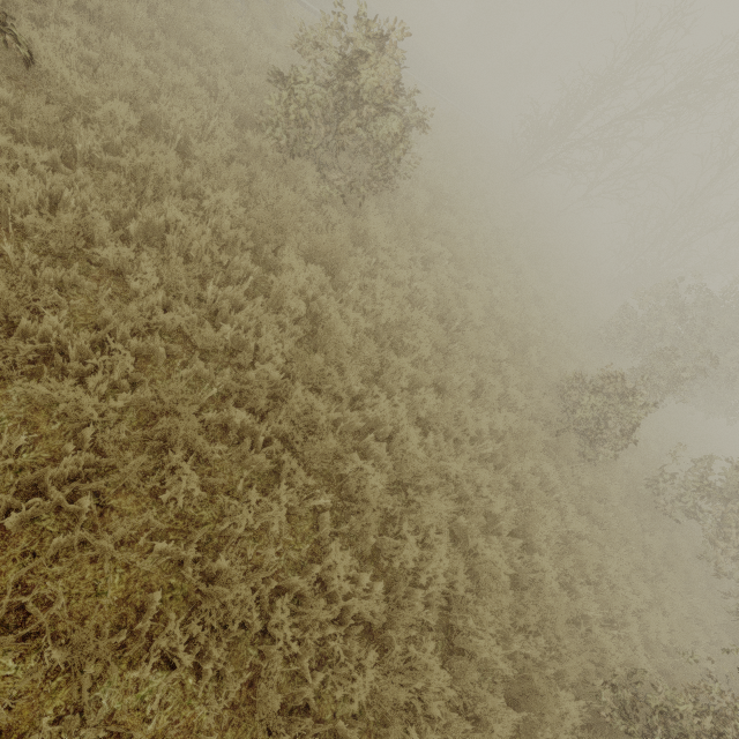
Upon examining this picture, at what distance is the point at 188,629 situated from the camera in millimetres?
2895

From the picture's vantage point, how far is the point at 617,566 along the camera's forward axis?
715cm

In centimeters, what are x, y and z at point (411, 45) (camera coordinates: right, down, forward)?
(277, -2126, 2425)

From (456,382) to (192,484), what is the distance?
215 inches

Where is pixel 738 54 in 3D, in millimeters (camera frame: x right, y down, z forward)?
(17707, -15102, 17734)

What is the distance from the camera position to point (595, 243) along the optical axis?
34.8 meters

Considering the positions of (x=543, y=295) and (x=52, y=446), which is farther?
(x=543, y=295)

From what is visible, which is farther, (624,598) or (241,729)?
(624,598)

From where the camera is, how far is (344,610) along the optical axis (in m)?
3.94

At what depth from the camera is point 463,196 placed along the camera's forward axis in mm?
13320

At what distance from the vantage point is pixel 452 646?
466 centimetres

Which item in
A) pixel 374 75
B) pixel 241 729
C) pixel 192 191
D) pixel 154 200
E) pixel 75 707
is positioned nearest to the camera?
pixel 75 707

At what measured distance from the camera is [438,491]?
5.36 m

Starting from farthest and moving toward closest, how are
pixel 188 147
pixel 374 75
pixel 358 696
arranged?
pixel 374 75
pixel 188 147
pixel 358 696

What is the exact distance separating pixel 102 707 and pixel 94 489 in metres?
1.54

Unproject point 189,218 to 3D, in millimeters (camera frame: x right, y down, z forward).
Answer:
(-2578, -2163, 5305)

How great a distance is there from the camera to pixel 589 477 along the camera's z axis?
8359 mm

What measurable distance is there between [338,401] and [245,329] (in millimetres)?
1576

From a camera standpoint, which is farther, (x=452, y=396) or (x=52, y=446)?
(x=452, y=396)

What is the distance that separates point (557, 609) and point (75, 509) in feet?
20.4

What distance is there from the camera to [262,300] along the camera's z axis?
5.09 metres
